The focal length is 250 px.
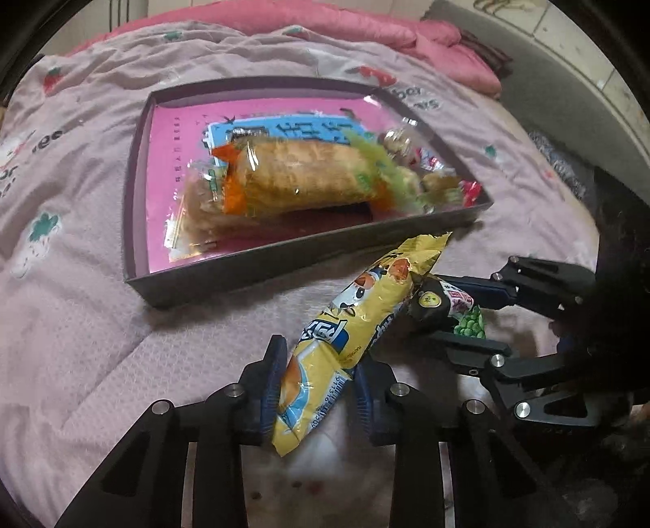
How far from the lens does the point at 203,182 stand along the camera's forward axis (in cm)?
12.3

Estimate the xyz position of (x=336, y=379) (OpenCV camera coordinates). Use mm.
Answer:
(7, 40, 93)

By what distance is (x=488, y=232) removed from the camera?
0.22 m

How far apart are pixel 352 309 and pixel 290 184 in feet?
0.21

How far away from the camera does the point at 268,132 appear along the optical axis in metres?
0.20

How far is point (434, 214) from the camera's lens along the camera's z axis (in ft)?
0.53

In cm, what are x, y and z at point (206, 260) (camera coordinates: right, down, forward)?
(-4.9, -0.8, 10.2)

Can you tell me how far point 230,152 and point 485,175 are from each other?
33.7 centimetres

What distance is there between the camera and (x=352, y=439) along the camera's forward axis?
0.376ft

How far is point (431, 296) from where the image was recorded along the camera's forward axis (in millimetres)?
114

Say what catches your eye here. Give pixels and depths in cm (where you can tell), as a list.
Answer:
- shallow grey box (284,264): 13.5 cm
- pink quilt (81,305)
- long yellow snack packet (345,329): 9.6 cm

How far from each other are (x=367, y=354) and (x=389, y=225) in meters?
0.08

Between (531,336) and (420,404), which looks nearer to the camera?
(420,404)

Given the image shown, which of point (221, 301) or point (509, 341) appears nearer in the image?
point (221, 301)

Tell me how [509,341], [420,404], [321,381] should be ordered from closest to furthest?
[420,404], [321,381], [509,341]

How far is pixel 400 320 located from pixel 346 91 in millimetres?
296

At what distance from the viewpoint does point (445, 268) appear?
18.4cm

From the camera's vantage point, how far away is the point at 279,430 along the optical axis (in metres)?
0.08
